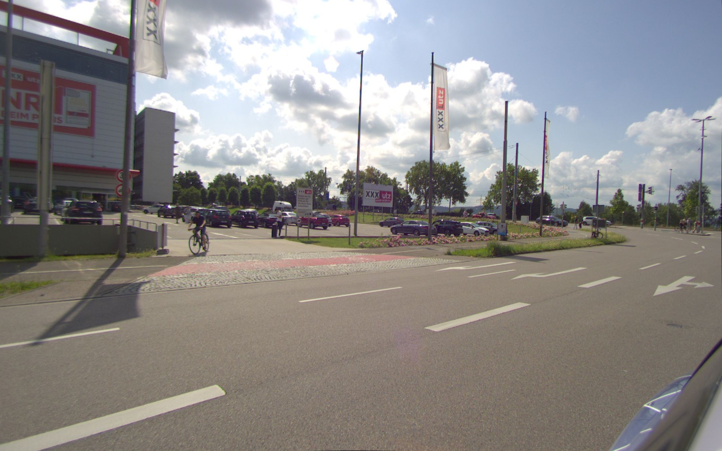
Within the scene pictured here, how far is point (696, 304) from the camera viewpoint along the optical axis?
7.06 meters

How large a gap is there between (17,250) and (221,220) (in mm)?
16294

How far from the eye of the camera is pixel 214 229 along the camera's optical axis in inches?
1141

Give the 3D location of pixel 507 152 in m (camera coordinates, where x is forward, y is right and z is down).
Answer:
(27.08, 11.01, -4.83)

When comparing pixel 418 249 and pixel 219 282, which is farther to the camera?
pixel 418 249

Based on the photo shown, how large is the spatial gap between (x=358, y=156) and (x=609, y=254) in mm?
16636

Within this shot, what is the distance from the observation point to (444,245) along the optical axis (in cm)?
2123

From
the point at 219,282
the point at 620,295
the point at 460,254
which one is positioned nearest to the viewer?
the point at 620,295

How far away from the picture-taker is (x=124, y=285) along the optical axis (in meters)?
8.45

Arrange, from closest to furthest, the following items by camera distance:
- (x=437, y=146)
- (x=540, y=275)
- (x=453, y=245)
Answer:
(x=540, y=275), (x=453, y=245), (x=437, y=146)

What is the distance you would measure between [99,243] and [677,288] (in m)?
21.2

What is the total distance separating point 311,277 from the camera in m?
10.4

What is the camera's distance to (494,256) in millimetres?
17250

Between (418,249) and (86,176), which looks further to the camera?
(86,176)

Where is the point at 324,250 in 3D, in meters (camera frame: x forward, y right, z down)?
(17.37, -1.48, 1.31)

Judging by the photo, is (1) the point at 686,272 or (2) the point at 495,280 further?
(1) the point at 686,272

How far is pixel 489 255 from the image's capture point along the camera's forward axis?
17.4 m

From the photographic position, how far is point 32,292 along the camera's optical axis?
7365 mm

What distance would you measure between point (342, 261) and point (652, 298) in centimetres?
920

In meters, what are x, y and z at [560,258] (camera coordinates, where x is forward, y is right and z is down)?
(16.60, 9.08, 1.57)

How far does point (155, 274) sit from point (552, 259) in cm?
1505

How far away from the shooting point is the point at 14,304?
6600 mm

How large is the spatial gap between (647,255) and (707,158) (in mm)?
44223
